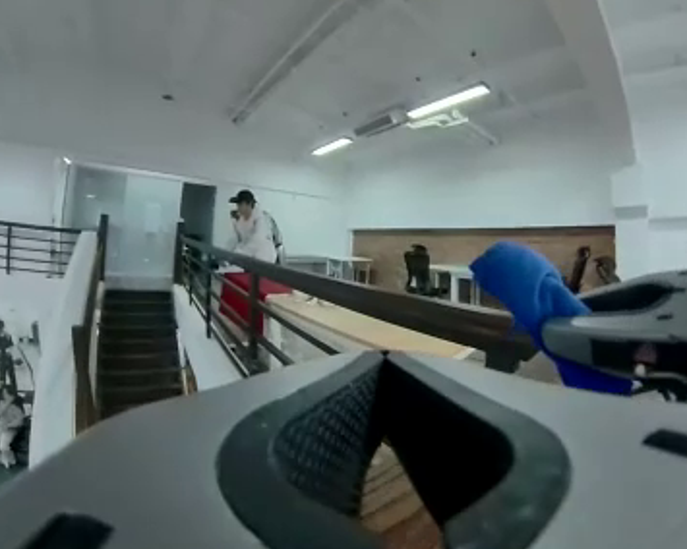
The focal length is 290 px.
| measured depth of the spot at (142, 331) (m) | 4.44 |
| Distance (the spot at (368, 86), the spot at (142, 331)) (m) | 5.27 |
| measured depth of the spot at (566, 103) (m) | 2.91 |
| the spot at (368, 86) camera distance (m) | 3.69 |
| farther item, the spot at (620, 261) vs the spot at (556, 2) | spot at (620, 261) |
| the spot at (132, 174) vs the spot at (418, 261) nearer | spot at (418, 261) |
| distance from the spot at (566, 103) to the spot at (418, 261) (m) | 3.21 |
